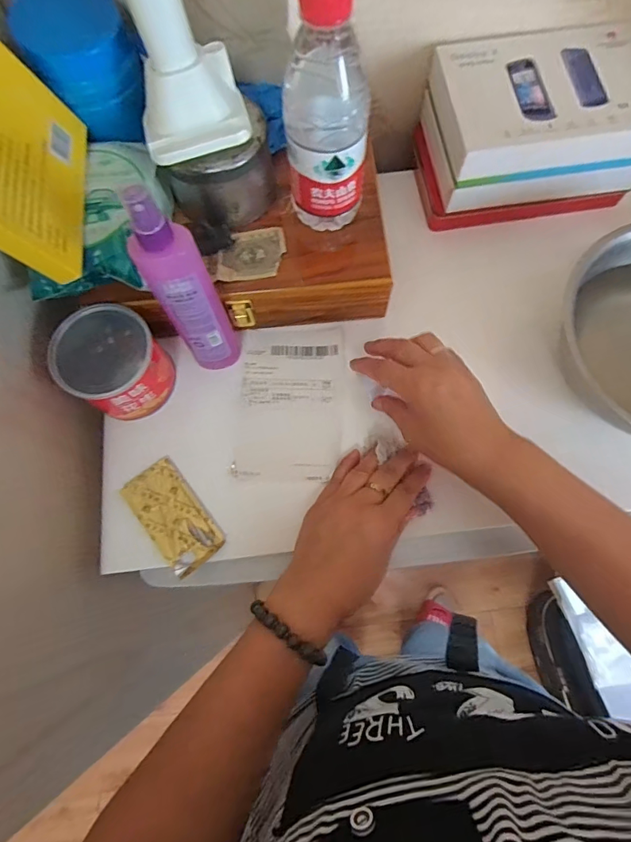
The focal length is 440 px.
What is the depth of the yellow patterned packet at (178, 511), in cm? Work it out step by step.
Edges: (140, 472), (205, 563)
Physical span ≈ 10.0 cm
Apparent span = √((205 - 140)² + (563 - 472)²) = 112 px
Distance = focal length · physical span / apparent span = 440 · 10.0 / 112 = 39.3 cm
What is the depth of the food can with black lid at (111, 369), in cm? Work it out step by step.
Edges: (47, 363), (174, 364)
Physical span ≈ 11.5 cm
Apparent span = √((174 - 47)² + (364 - 363)²) = 127 px
Distance = focal length · physical span / apparent span = 440 · 11.5 / 127 = 39.8 cm
